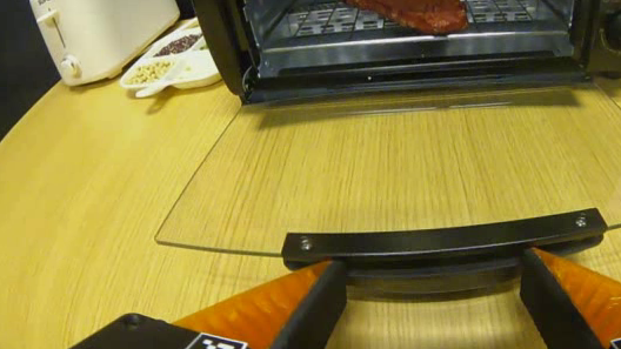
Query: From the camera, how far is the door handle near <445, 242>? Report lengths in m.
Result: 0.143 m
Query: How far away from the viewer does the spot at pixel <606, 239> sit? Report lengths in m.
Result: 0.152 m
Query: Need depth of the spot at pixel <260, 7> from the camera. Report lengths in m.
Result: 0.271 m
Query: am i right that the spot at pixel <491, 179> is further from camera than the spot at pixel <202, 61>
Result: No
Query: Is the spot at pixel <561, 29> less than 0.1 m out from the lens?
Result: No
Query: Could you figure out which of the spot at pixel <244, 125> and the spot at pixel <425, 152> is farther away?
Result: The spot at pixel <244, 125>
